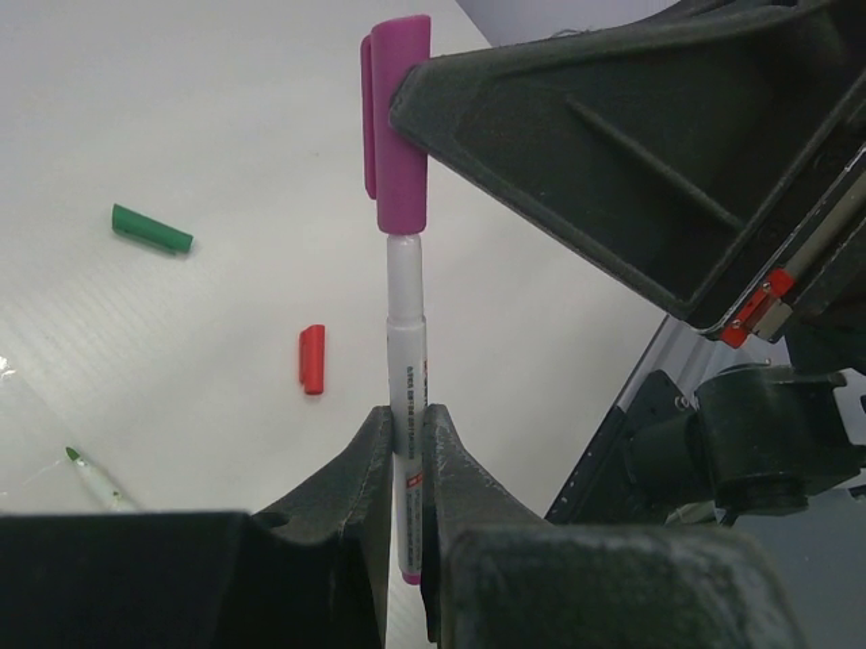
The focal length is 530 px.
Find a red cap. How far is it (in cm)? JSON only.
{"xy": [313, 358], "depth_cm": 30.6}
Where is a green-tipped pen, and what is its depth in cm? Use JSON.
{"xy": [92, 476], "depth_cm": 23.2}
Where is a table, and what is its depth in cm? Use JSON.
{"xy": [203, 108], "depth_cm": 34.2}
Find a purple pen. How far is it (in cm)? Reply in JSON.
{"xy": [406, 318], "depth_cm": 12.3}
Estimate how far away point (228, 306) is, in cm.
30.0
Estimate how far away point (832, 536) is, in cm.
53.0
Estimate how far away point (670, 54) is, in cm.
10.6
